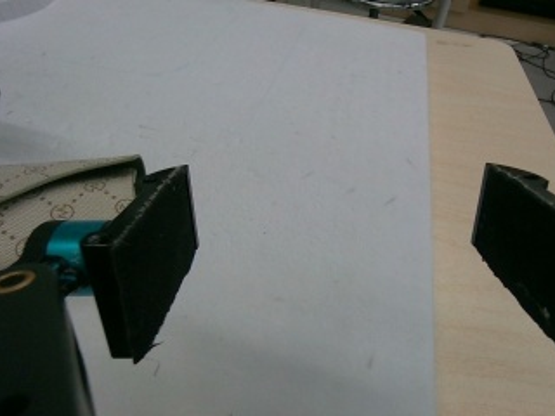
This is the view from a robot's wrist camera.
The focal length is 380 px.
Which is nearer to the camera, would you say: the spot at (x=264, y=279) or the spot at (x=408, y=184)? Reply in plain English. -> The spot at (x=264, y=279), it seems.
I need to know if the spot at (x=318, y=293) is closer than 6.7 cm to the camera. -> No.
As seen in the photo, which lies farther from the camera: the spot at (x=328, y=101) or the spot at (x=130, y=49)? Reply in plain English. -> It's the spot at (x=130, y=49).
Let me know the depth of the spot at (x=318, y=214). Reply in plain English. -> It's about 19.8 cm away.
Give me the direct distance from the spot at (x=408, y=184) to the spot at (x=318, y=293). Reply in plain English. -> Straight line: 9.5 cm.
